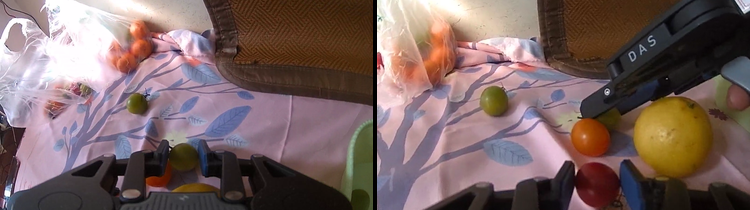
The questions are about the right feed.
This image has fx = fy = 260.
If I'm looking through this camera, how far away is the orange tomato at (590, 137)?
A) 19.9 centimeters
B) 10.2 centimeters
A

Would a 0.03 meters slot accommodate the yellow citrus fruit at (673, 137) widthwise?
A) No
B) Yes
A

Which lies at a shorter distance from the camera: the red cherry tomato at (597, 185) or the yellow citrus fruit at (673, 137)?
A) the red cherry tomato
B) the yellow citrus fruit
A

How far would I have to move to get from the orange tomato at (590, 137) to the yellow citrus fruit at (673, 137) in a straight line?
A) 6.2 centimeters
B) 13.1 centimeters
A

